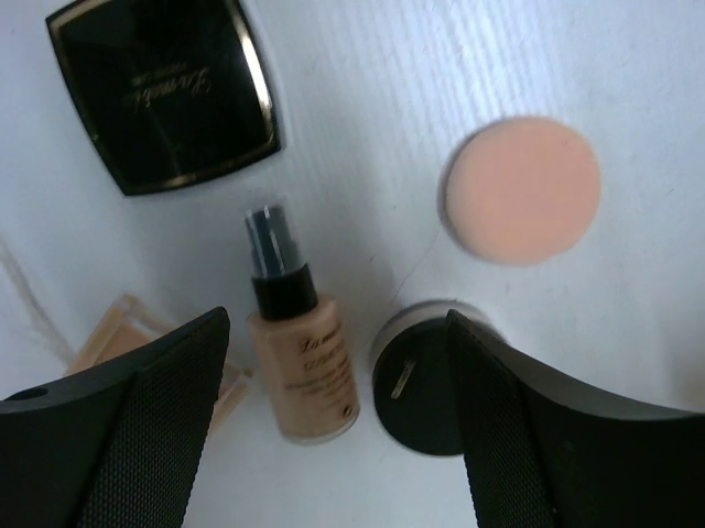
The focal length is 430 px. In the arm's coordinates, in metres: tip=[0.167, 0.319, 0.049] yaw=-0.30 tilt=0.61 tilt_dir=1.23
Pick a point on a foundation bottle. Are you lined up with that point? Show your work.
Foundation bottle: at (294, 329)
Spot straight below the gripper: (335, 295)
Offset right in the image ≈ -0.015 m
Offset up in the image ≈ -0.007 m
Image right, in the arm's axes = (cos(yaw), sin(yaw)) = (cos(-0.30), sin(-0.30)) = (0.955, -0.296)
Image up, in the arm's axes = (-sin(yaw), cos(yaw)) = (0.296, 0.955)
Move = offset right * image right + offset up * image up = -0.015 * (0.955, -0.296) + (-0.007) * (0.296, 0.955) = (-0.016, -0.002) m
Target = tip + move = (0.167, 0.319) + (-0.016, -0.002) = (0.151, 0.317) m
Length of the move = sqrt((-0.016)^2 + (-0.002)^2) = 0.016 m
Lined up (within 0.02 m)? 0.016 < 0.02, so yes
